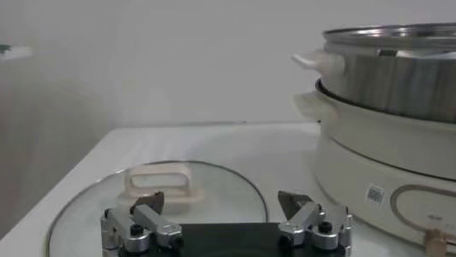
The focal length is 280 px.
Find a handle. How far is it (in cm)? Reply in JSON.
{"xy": [326, 62], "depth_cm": 32.9}
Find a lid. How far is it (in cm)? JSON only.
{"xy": [211, 195], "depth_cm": 41.6}
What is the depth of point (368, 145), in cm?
31.2
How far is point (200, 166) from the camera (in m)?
0.497
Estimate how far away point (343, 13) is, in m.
0.600
